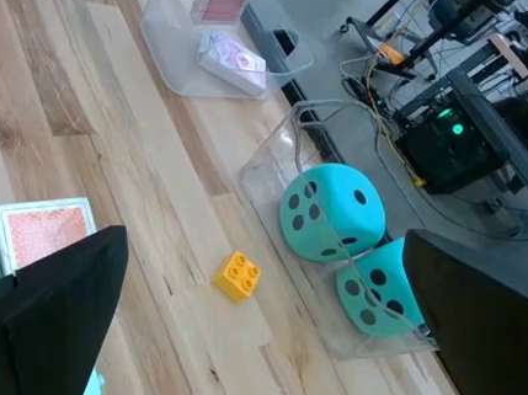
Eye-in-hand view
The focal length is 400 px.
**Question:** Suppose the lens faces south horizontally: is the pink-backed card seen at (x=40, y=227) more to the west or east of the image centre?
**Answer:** east

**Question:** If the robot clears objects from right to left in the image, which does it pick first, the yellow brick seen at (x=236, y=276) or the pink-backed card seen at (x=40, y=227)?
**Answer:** the yellow brick

